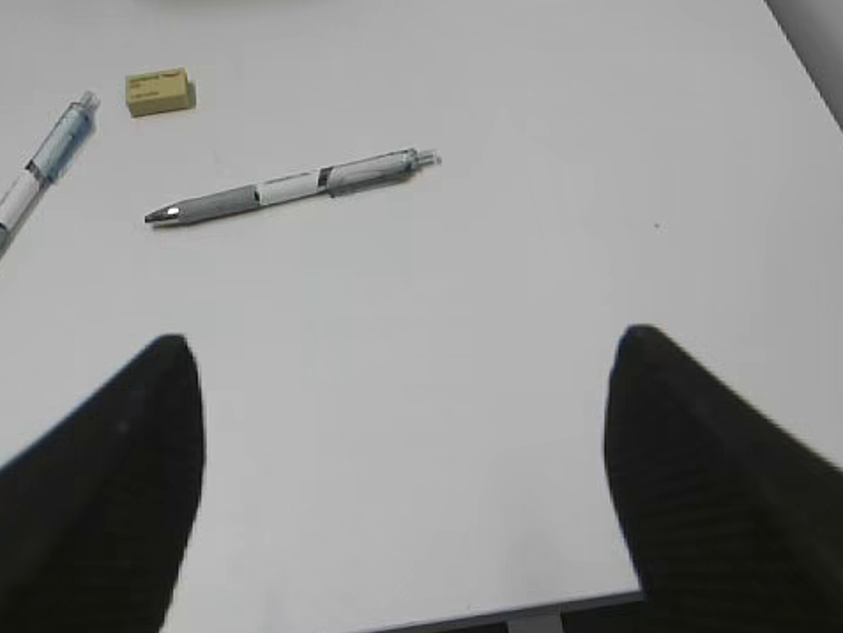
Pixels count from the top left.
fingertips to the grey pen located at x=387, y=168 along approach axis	30cm
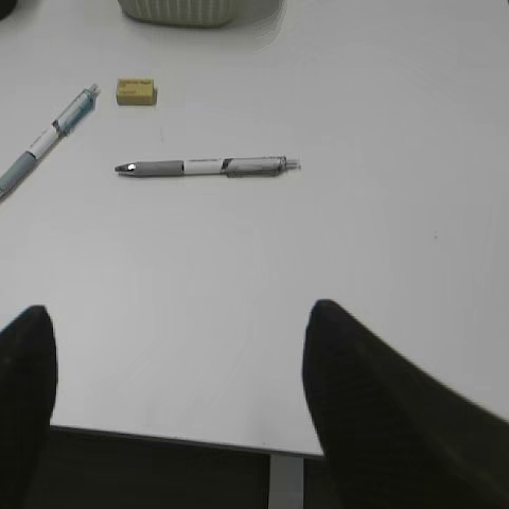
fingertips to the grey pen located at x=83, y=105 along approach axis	35cm
